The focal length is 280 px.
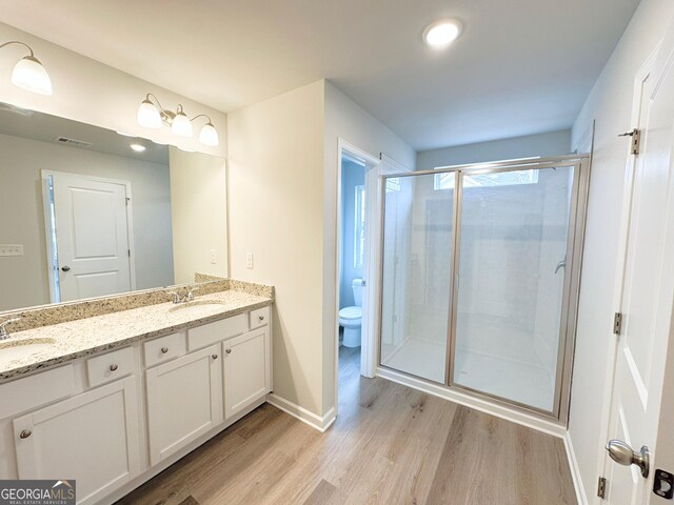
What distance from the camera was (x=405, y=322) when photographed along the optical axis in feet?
10.0

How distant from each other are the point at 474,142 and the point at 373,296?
210 cm

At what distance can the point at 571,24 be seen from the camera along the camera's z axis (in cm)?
129

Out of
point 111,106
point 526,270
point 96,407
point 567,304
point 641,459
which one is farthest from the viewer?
point 526,270

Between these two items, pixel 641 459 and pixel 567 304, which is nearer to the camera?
pixel 641 459

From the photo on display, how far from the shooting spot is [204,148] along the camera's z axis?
2262mm

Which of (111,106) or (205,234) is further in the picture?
(205,234)

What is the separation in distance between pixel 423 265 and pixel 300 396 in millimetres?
1678

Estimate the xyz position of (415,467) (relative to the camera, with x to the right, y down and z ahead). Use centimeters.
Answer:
(48, 132, 169)

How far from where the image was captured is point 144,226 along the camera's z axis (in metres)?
2.02

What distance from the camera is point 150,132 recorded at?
190 centimetres

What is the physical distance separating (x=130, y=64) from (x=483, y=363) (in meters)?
3.52

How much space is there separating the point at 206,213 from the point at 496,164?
8.01 feet

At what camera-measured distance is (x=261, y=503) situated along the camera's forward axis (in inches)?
57.4

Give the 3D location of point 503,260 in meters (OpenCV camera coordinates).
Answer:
(1.49, 0.07, 2.46)

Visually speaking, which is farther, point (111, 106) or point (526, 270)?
point (526, 270)

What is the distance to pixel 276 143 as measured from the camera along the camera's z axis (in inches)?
81.1

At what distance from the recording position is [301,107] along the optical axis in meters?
1.91

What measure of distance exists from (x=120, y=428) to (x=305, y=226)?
1487mm

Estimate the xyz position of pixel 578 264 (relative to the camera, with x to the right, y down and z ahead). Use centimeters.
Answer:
(170, 9, 194)

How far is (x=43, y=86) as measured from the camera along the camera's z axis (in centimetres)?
132

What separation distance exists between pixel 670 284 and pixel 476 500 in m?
1.62

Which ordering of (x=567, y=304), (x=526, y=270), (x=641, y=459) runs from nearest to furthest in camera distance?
(x=641, y=459), (x=567, y=304), (x=526, y=270)
